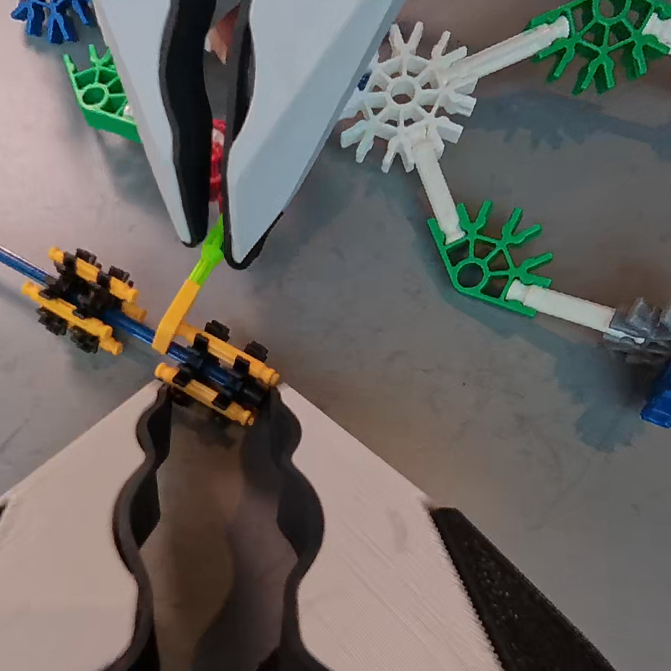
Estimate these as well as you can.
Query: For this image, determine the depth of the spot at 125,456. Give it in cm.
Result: Around 9.9 centimeters.
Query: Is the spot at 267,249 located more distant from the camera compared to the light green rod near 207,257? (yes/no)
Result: Yes.
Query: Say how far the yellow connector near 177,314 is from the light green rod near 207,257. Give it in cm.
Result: About 1.7 centimeters apart.
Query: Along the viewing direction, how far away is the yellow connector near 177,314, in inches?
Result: It's about 5.4 inches away.
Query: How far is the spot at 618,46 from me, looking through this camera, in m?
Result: Estimated at 0.199 meters.
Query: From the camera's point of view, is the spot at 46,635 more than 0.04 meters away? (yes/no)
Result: Yes.
